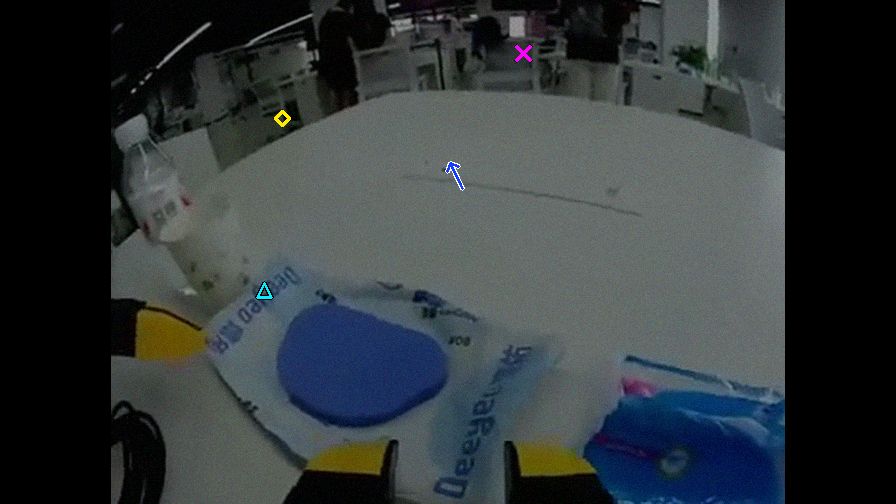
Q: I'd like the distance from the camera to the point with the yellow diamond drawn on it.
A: Around 417.0 cm
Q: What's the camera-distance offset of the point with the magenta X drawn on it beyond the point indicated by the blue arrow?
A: Around 185.9 cm
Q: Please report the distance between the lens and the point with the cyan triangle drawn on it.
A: Around 23.0 cm
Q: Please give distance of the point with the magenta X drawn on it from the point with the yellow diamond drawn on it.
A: Around 337.6 cm
